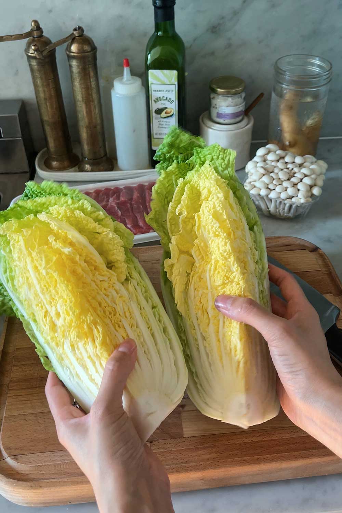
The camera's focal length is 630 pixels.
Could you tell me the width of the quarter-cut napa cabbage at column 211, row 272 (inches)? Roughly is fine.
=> 5 inches
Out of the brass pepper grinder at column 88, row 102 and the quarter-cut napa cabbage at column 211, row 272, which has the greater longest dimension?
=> The quarter-cut napa cabbage
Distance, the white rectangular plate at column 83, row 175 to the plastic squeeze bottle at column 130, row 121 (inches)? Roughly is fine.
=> 4 inches
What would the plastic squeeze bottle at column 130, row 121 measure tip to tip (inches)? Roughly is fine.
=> 7 inches
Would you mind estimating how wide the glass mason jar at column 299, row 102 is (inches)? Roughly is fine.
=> 3 inches
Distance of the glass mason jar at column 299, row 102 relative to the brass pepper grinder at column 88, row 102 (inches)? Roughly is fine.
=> 12 inches
